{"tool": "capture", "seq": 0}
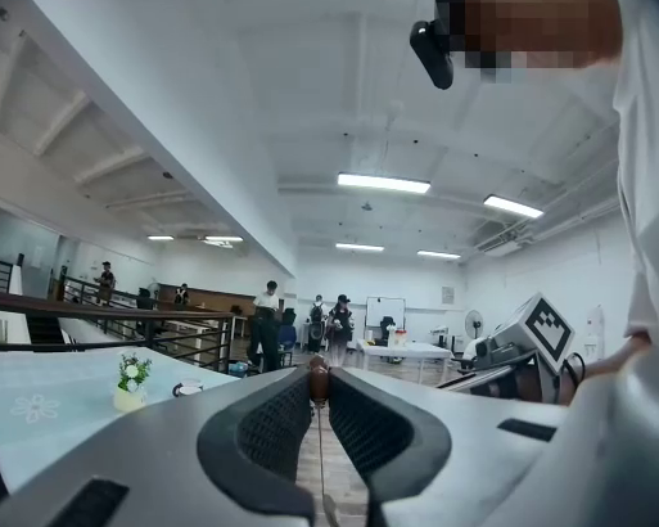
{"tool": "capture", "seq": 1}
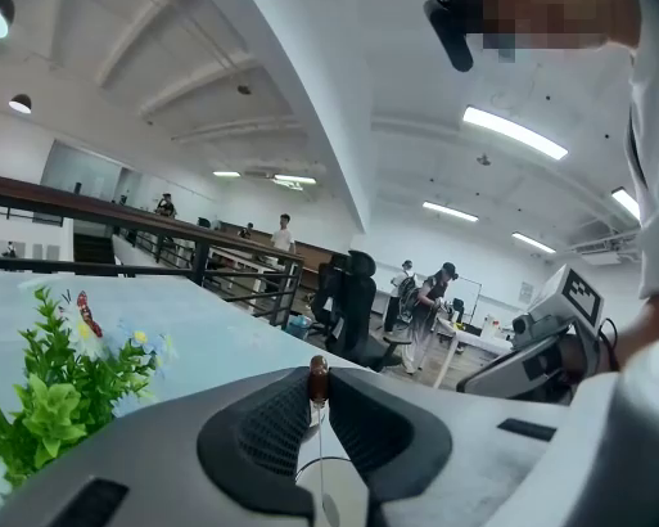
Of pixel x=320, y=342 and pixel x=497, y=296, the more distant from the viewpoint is pixel x=497, y=296.
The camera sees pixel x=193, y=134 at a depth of 391 centimetres.
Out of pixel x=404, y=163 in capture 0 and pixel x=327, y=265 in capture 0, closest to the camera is pixel x=404, y=163 in capture 0.
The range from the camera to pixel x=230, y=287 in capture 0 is 549 centimetres.
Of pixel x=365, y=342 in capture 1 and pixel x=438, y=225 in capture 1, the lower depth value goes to pixel x=365, y=342 in capture 1.
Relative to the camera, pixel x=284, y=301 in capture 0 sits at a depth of 566 centimetres.
